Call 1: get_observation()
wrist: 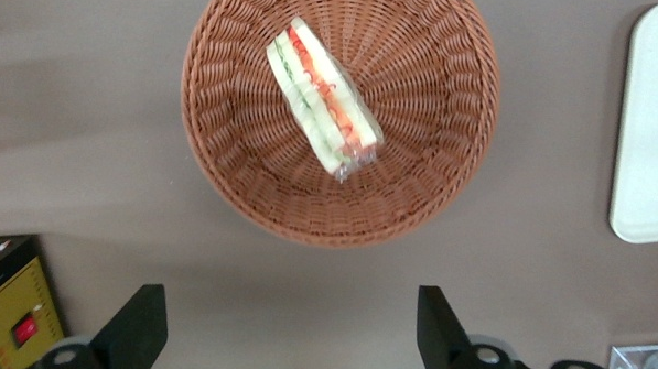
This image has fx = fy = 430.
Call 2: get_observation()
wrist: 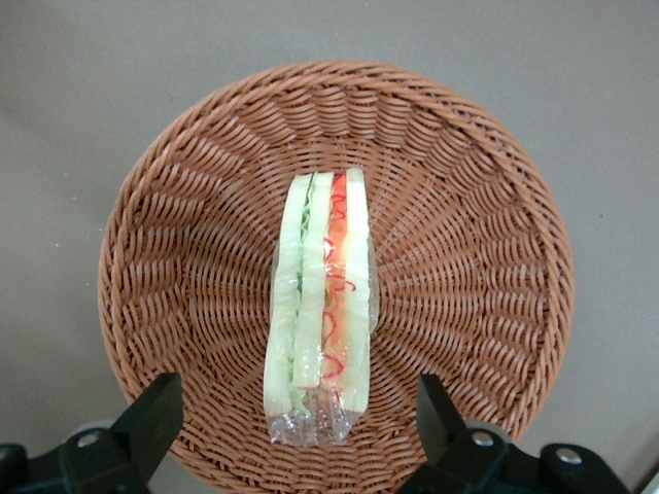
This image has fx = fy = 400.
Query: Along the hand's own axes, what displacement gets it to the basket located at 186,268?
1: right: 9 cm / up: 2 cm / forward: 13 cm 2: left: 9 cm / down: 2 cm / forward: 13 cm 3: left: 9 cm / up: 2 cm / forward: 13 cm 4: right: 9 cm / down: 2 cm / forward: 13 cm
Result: 3: left: 9 cm / up: 2 cm / forward: 13 cm
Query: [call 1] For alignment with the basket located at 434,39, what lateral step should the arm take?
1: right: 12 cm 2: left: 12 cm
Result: 1: right: 12 cm
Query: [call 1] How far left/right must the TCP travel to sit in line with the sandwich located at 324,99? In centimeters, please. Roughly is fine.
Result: right: 1 cm
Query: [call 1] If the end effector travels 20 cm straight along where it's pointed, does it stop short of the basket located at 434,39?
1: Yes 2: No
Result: 1: Yes
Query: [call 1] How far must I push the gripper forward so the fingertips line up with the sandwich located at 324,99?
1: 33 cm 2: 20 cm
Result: 2: 20 cm
